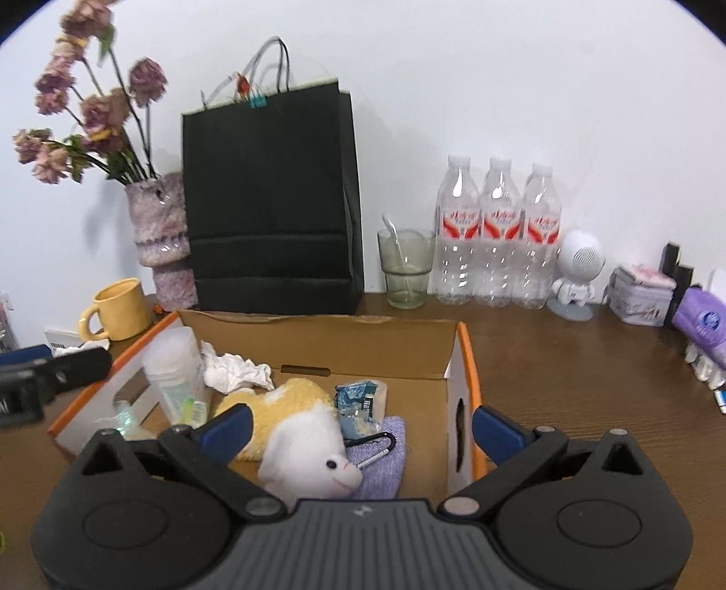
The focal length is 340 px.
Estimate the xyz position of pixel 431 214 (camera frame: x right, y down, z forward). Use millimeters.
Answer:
(101, -177, 508)

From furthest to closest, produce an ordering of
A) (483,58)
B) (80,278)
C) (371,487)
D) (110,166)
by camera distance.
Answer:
(80,278) > (110,166) > (483,58) > (371,487)

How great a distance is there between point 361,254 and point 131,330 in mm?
410

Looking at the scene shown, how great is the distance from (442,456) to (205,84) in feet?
2.17

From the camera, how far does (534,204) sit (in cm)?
42.5

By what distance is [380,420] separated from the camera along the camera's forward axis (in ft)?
0.92

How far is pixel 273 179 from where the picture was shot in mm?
402

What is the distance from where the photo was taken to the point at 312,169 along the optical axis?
386 millimetres

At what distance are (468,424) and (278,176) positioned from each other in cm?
36.9

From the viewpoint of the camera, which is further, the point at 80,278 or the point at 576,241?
the point at 80,278

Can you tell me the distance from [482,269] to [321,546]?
49.0 centimetres

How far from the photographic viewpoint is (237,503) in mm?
55

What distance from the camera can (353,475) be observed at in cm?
19.6

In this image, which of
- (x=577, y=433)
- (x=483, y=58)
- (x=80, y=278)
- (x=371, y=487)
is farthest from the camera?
(x=80, y=278)

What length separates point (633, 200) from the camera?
0.42 m

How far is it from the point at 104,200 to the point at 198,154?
1.346 feet

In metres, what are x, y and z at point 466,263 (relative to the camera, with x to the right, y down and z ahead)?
(0.147, -0.094, 0.482)

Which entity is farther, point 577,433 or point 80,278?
point 80,278

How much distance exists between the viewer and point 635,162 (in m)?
0.38

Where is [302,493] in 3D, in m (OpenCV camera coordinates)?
(-0.038, 0.098, 0.178)

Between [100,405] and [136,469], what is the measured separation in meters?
0.27

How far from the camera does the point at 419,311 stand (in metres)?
0.51

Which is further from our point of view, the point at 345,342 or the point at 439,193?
the point at 439,193
